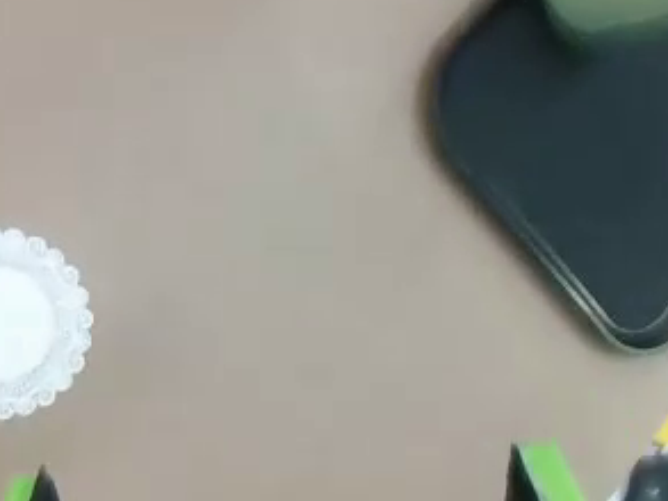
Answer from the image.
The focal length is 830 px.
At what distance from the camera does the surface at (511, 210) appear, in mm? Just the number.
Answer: 498
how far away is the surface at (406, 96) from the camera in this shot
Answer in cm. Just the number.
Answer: 47.7
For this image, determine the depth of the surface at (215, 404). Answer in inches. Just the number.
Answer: 17.2
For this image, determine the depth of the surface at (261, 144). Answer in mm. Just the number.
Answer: 444
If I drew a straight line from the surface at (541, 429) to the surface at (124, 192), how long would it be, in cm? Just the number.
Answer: 29.8
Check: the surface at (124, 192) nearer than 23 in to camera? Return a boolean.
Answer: True
